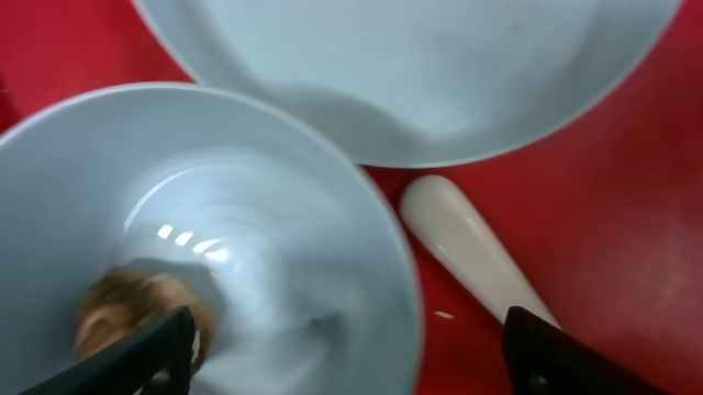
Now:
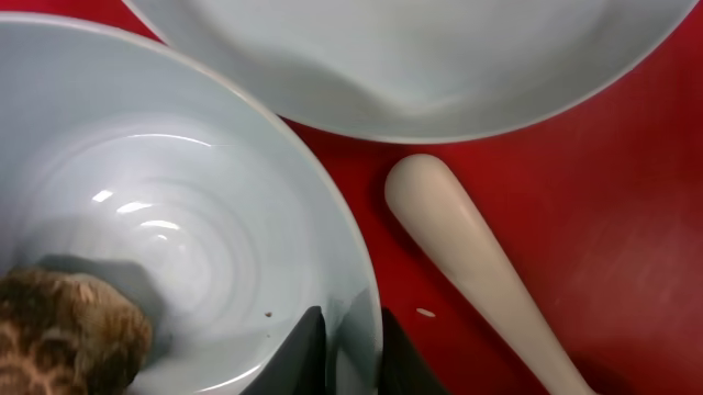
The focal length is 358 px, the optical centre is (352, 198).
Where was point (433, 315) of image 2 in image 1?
[451, 317]
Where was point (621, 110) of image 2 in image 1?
[609, 124]
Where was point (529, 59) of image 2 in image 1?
[521, 87]
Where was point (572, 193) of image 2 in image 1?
[570, 201]
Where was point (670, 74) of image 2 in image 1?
[652, 89]
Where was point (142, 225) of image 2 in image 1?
[197, 249]
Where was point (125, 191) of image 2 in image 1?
[183, 221]
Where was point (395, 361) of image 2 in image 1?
on the gripper
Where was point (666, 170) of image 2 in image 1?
[657, 175]
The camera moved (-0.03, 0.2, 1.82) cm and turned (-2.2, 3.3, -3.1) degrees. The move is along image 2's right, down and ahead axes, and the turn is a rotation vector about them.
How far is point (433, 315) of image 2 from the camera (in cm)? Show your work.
In image 1: (451, 317)
Lens distortion: small
Without the rotation = (451, 317) rotated by (2.2, -3.3, 3.1) degrees = (422, 305)
Parallax in x = 422 - 433 = -11 px
Pixels from centre = 422 - 352 = 70 px
Depth = (focal length * move right - pixels from centre * move ahead) / parallax = (358 * (-0.03) - 70 * 1.82) / (-11) = (-10.74 - 127.4) / (-11) = -138.14 / (-11) = 12.6 cm
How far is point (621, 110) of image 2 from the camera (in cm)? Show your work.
In image 1: (609, 124)
Lens distortion: small
Without the rotation = (609, 124) rotated by (2.2, -3.3, 3.1) degrees = (585, 126)
Parallax in x = 585 - 621 = -36 px
Pixels from centre = 585 - 352 = 233 px
Depth = (focal length * move right - pixels from centre * move ahead) / parallax = (358 * (-0.03) - 233 * 1.82) / (-36) = (-10.74 - 424.06) / (-36) = -434.8 / (-36) = 12.1 cm
